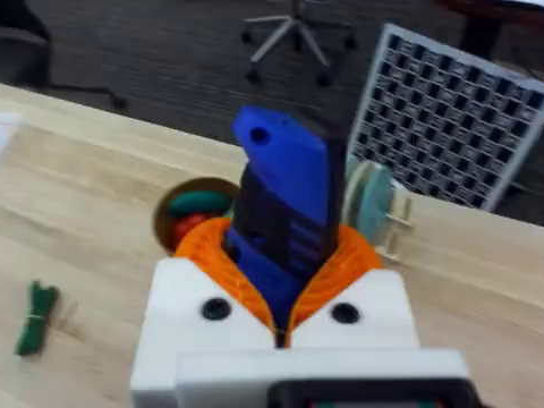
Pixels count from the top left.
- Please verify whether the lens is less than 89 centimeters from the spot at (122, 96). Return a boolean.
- False
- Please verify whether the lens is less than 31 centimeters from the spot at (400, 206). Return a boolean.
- False
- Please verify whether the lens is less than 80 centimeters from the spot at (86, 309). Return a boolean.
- True
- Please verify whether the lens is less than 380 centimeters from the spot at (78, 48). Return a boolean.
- True
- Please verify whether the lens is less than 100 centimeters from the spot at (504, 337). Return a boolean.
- True
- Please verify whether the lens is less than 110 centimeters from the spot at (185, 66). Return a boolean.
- False
